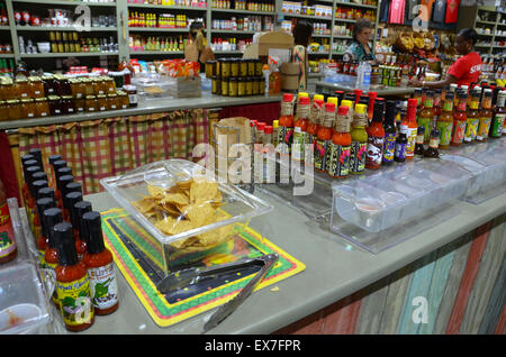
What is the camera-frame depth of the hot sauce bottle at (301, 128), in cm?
147.7
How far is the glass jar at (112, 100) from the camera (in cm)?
309.0
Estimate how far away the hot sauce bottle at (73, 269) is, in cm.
77.0
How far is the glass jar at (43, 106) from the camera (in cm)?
282.4
